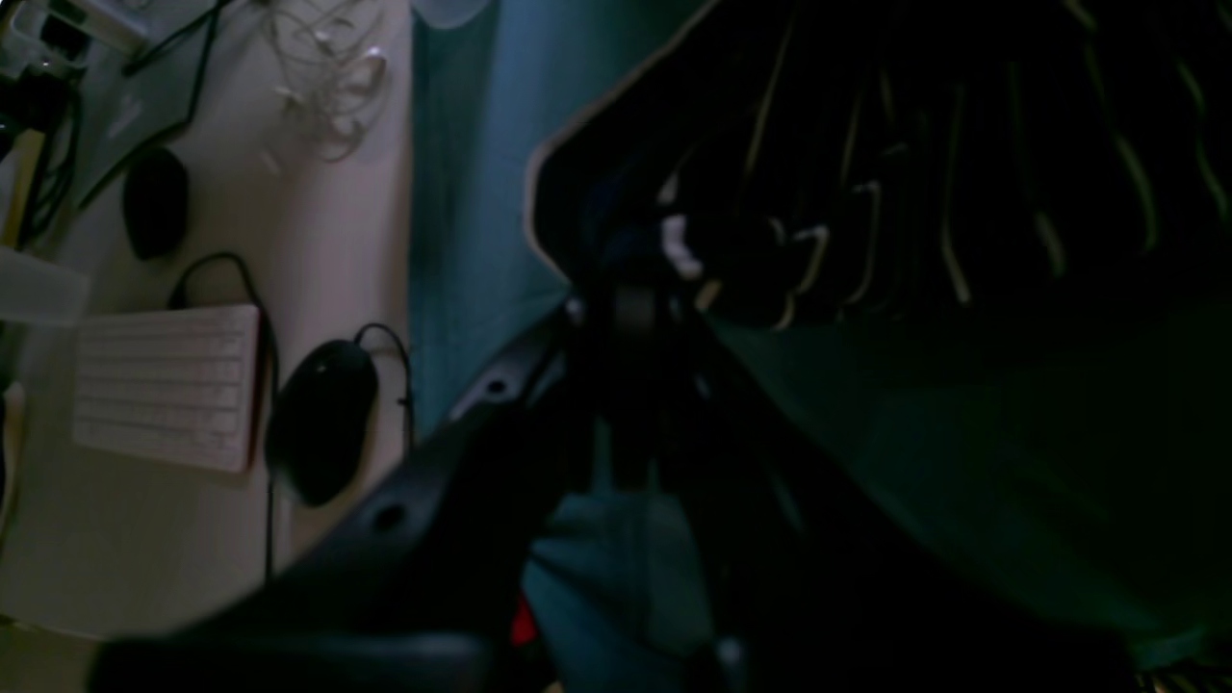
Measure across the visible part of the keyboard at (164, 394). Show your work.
Real size ≈ 12.6 cm
Edge pixels: (161, 461), (168, 311)
Size in pixels = √((168 - 161)² + (461 - 311)²) = 150 px
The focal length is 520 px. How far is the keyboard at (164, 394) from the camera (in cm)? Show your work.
Depth = focal length · real size / size in pixels = 520 · 12.6 / 150 = 43.7 cm
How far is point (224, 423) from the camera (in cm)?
38.9
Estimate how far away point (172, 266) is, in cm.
49.8
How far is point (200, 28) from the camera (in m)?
0.57
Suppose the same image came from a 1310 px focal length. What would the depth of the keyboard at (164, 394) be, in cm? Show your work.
Depth = focal length · real size / size in pixels = 1310 · 12.6 / 150 = 110.0 cm
